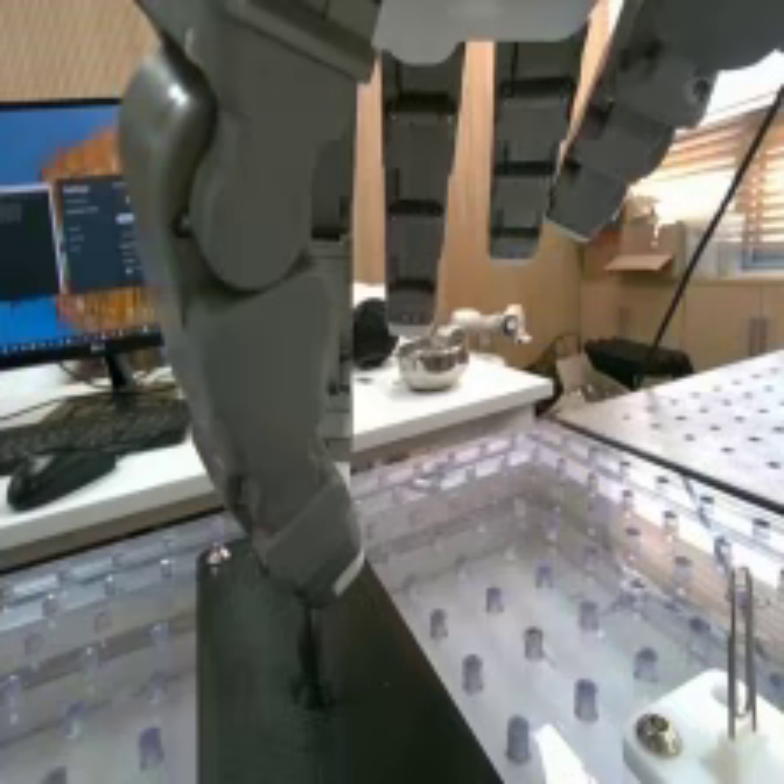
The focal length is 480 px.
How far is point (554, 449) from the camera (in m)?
0.315
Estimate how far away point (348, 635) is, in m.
0.165
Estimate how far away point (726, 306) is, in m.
2.484
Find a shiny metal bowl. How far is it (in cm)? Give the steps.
Position in the image: (432, 362)
Edge pixels: (401, 373), (467, 351)
Span in pixels = sqrt((467 - 401)^2 + (373 - 351)^2) = 70 px
Real span: about 11.0 cm
Depth = focal length * real span / span in pixels = 480 * 11.0 / 70 = 75.4 cm
